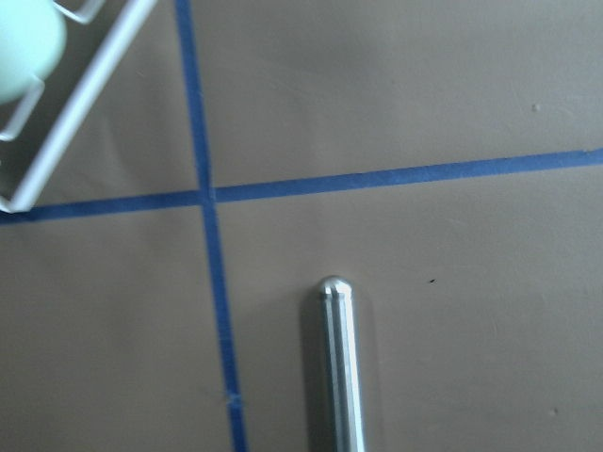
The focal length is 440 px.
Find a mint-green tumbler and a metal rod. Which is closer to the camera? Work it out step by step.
Mint-green tumbler: at (32, 24), depth ≈ 17.8 cm
Metal rod: at (335, 289), depth ≈ 27.4 cm
Comparison: 17.8 < 27.4
Answer: mint-green tumbler
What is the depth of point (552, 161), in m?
0.265
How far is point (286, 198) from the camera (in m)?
0.276
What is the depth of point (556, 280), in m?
0.271
